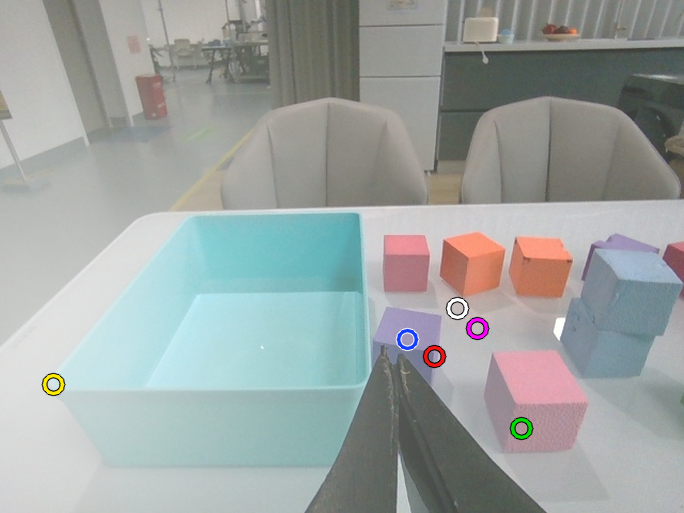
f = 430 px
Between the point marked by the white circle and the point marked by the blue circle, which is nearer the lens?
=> the point marked by the blue circle
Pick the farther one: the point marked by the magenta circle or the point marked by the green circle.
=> the point marked by the magenta circle
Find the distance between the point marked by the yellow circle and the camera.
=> ~308 mm
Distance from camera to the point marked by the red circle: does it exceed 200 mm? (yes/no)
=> yes
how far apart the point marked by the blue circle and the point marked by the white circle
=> ~177 mm
